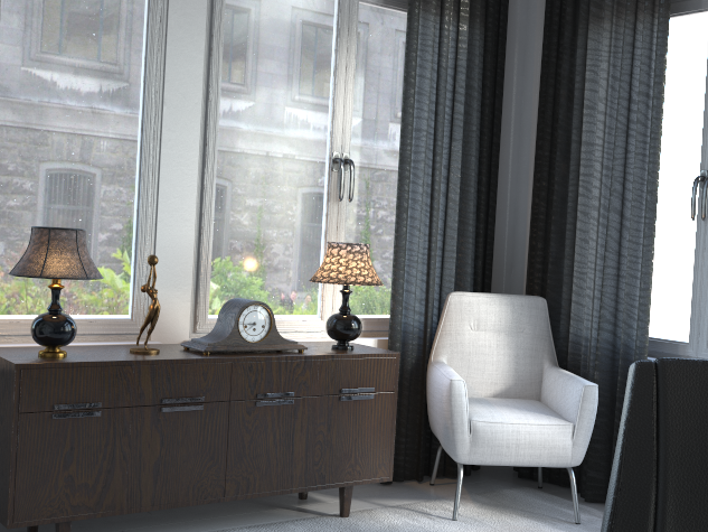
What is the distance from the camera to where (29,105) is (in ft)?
11.1

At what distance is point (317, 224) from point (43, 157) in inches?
44.6

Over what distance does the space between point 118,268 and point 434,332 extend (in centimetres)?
142

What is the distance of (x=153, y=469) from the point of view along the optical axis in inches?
125

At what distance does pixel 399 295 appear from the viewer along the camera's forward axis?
4.11 meters

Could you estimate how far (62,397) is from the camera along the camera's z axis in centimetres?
298

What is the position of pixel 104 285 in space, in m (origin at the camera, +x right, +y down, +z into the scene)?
(-0.89, 0.07, 3.57)

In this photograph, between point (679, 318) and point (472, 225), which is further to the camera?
point (472, 225)

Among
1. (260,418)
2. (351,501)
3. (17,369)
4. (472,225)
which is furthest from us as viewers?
(472,225)

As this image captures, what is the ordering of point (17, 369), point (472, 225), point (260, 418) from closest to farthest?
point (17, 369) < point (260, 418) < point (472, 225)

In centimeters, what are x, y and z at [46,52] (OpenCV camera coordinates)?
(-105, -73, 341)

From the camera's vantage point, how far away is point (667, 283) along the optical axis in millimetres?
4011

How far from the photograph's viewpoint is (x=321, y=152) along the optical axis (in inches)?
160

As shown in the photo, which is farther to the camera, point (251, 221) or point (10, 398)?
point (251, 221)

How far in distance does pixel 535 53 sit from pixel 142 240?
2.09 meters

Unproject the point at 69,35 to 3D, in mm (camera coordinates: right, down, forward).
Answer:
(-978, -795, 3449)

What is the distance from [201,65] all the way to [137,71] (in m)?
0.25

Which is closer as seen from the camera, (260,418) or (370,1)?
(260,418)

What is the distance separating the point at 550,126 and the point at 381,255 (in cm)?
94

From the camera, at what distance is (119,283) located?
11.8 ft

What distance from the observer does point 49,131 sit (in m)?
3.43

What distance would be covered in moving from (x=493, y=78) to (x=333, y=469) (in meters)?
1.93

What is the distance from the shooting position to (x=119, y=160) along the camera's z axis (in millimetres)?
3575
